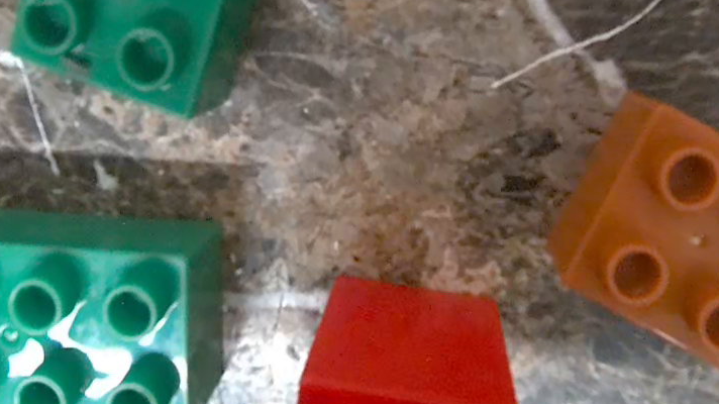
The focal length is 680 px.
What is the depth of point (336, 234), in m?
0.133
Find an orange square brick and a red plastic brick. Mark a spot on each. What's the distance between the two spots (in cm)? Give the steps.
Orange square brick: pixel (685, 229), depth ≈ 10.8 cm
Red plastic brick: pixel (408, 347), depth ≈ 11.2 cm
Difference in the image plane ≈ 4.8 cm
Depth difference = 11.2 - 10.8 = 0.4 cm
Distance = √(difference in the image plane² + depth difference²) = √(4.8² + 0.4²) = 4.8 cm
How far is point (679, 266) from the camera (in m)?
0.109
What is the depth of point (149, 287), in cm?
11.4
